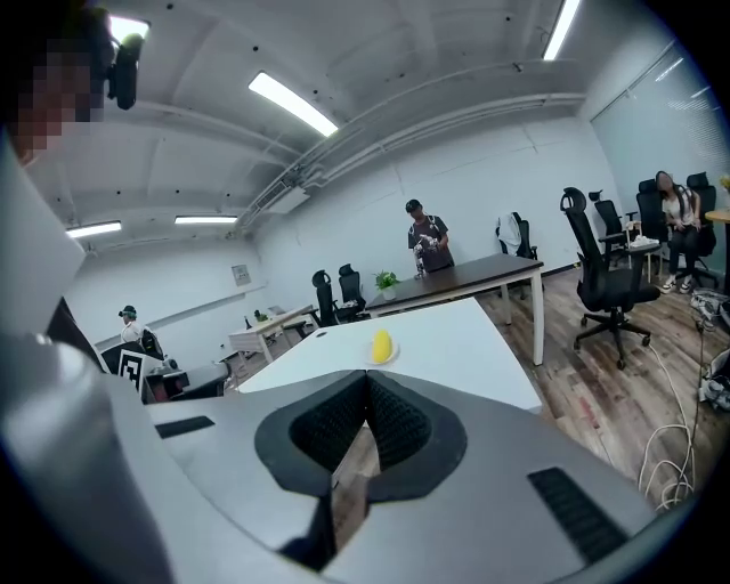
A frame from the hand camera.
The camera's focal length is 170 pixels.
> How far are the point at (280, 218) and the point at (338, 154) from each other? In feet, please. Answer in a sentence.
The point at (338, 154) lies at a distance from the point at (280, 218) of about 7.7 ft.
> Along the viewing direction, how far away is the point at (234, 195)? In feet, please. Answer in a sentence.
The camera's distance to the point at (234, 195) comes out to 9.9 ft.
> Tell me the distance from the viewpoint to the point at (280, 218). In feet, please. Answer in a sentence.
Along the camera's viewing axis, the point at (280, 218) is 13.7 ft out.
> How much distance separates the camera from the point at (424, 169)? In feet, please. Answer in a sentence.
The z-distance from the camera to the point at (424, 169) is 8.4 ft.
